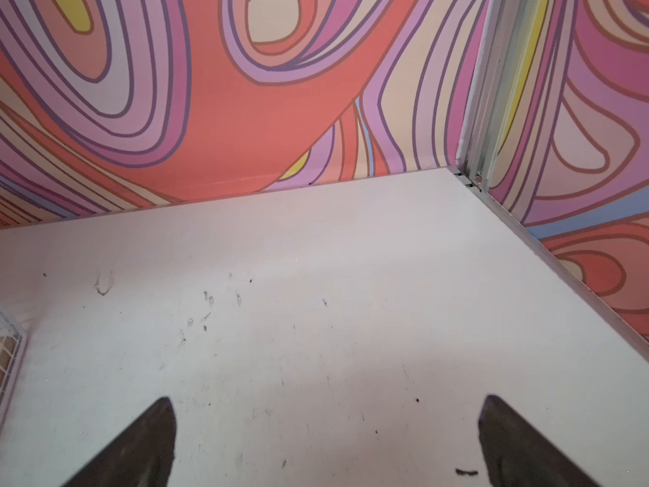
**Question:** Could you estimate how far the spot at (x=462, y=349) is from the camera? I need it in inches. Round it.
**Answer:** 9 in

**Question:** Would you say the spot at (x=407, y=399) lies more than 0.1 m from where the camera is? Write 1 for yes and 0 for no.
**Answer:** 1

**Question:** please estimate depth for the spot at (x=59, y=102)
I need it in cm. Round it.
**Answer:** 35 cm

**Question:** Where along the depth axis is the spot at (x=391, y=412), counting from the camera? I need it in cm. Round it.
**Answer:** 20 cm

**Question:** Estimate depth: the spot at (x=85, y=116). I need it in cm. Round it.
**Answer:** 36 cm

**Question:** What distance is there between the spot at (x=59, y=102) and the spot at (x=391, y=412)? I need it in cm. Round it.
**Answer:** 44 cm

